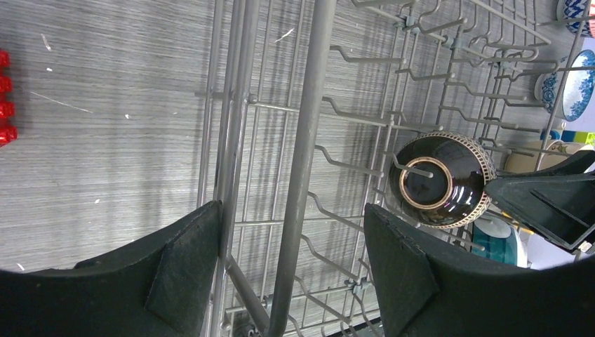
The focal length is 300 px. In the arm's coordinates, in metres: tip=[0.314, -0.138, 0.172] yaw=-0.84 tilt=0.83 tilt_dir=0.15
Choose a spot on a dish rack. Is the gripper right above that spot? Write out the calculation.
Dish rack: at (418, 67)
Spot straight below the gripper: (206, 159)
Offset right in the image ≈ 0.274 m
Offset up in the image ≈ 0.099 m
Image right, in the arm's axes = (cos(yaw), sin(yaw)) = (cos(-0.84), sin(-0.84)) = (0.667, -0.745)
Image up, in the arm's axes = (-sin(yaw), cos(yaw)) = (0.745, 0.667)
Move = offset right × image right + offset up × image up = 0.274 × (0.667, -0.745) + 0.099 × (0.745, 0.667) = (0.257, -0.138) m
New position = tip + move = (0.314, -0.138) + (0.257, -0.138) = (0.571, -0.276) m
Distance to move = √(0.257² + (-0.138)²) = 0.292 m
Lined up (within 0.02 m)? 0.292 ≥ 0.02, so no
